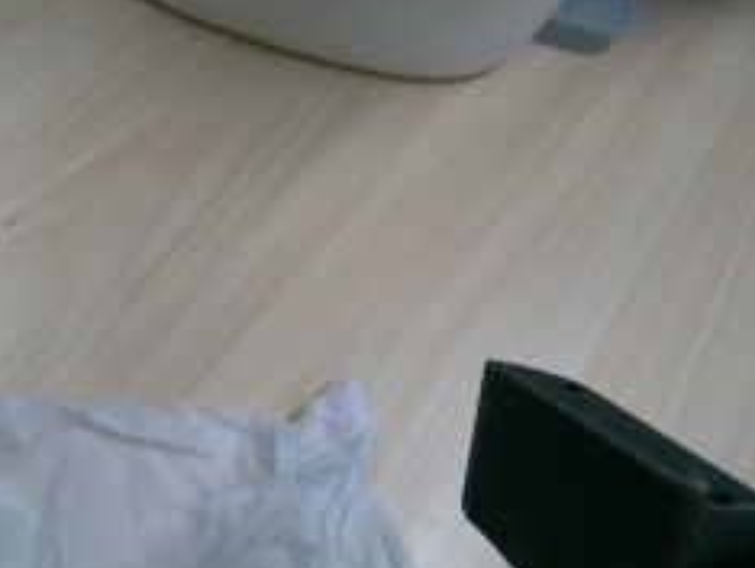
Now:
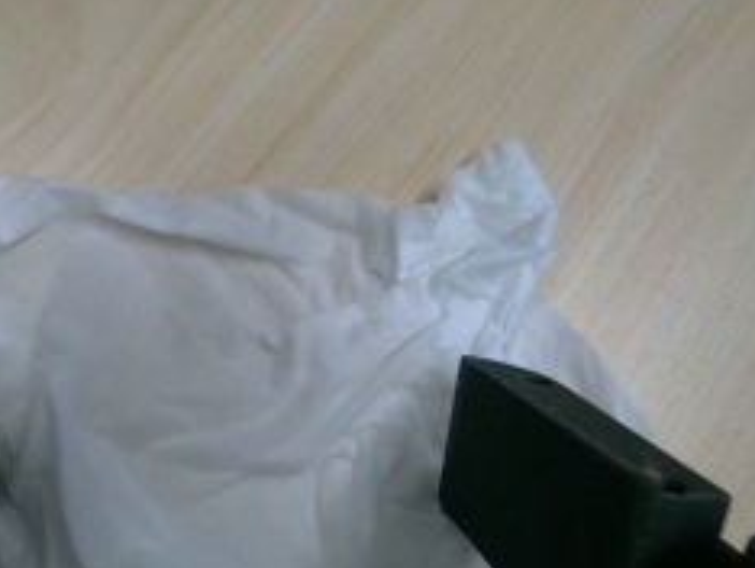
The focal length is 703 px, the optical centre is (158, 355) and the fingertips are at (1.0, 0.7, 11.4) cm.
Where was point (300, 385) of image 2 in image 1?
[212, 541]
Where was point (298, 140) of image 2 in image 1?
[217, 369]
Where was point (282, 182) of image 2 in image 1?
[205, 400]
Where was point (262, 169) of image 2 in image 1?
[193, 389]
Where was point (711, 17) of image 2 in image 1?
[489, 288]
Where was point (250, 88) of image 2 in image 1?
[187, 330]
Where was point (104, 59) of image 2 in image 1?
[90, 304]
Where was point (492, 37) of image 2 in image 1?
[347, 298]
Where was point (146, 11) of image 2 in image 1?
[120, 268]
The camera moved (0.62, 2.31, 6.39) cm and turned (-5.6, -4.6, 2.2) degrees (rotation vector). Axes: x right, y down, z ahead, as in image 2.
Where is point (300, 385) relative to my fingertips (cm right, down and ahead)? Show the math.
Same point in image 1: (212, 541)
Lens distortion: small
Without the rotation = (212, 541) rotated by (5.6, 4.6, -2.2) degrees = (273, 467)
Shift in y = 467 − 385 = 82 px
Pixels from centre = 467 − 355 = 112 px
Depth = (focal length × move down − pixels from centre × move ahead) ÷ shift = (703 × 2.31 − 112 × 6.39) ÷ 82 = (1623.93 − 715.68) ÷ 82 = 908.25 ÷ 82 = 11.1 cm
Right of the camera = (x − centre x) × depth ÷ focal length = (300 − 158) × 11.1 ÷ 703 = 2.2 cm
Down from the camera = (y − centre y) × depth ÷ focal length = (385 − 355) × 11.1 ÷ 703 = 0.5 cm
From the fingertips = (right, down, depth) − fingertips = (2.2, 0.5, 11.1) − (1.0, 0.7, 11.4) = (1.2, -0.2, -0.3) cm
Between the fingers? yes
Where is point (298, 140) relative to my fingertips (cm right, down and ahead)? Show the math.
Same point in image 1: (217, 369)
Lens distortion: small
Without the rotation = (217, 369) rotated by (5.6, 4.6, -2.2) degrees = (274, 297)
Shift in y = 297 − 140 = 157 px
Pixels from centre = 297 − 355 = -58 px
Depth = (focal length × move down − pixels from centre × move ahead) ÷ shift = (703 × 2.31 − (-58) × 6.39) ÷ 157 = (1623.93 − (-370.62)) ÷ 157 = 1994.55 ÷ 157 = 12.7 cm
Right of the camera = (x − centre x) × depth ÷ focal length = (298 − 158) × 12.7 ÷ 703 = 2.5 cm
Down from the camera = (y − centre y) × depth ÷ focal length = (140 − 355) × 12.7 ÷ 703 = -3.9 cm
From the fingertips = (right, down, depth) − fingertips = (2.5, -3.9, 12.7) − (1.0, 0.7, 11.4) = (1.5, -4.6, 1.3) cm
Between the fingers? no
